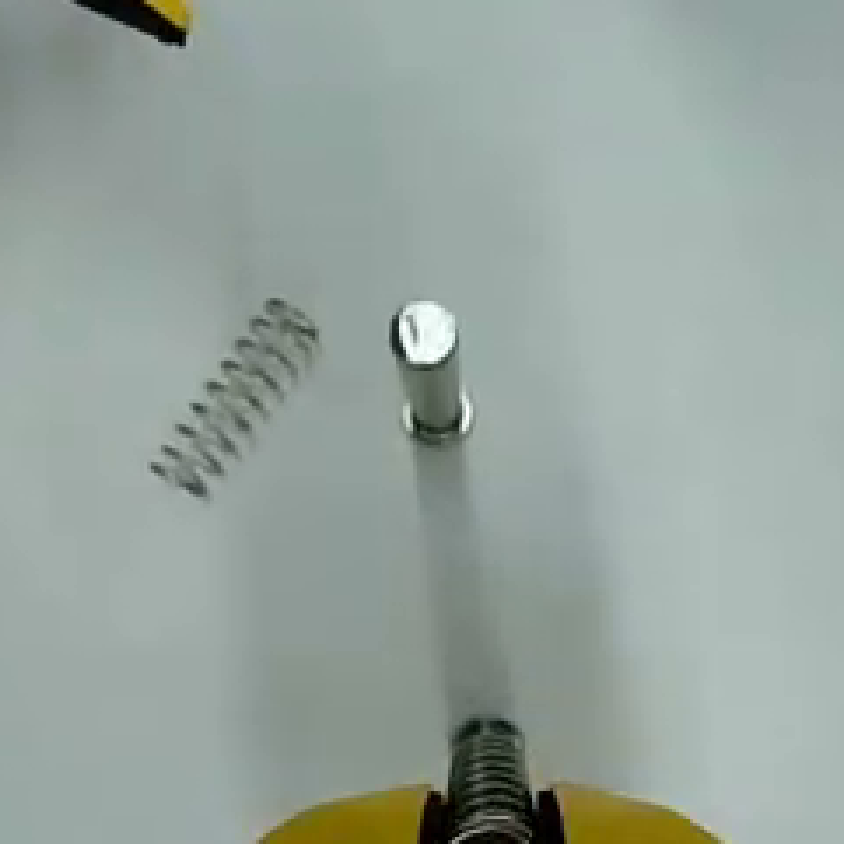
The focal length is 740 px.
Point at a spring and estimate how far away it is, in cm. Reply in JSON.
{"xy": [278, 344], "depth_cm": 17.6}
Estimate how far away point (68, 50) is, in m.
0.198
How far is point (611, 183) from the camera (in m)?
0.185
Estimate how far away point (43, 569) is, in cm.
16.5
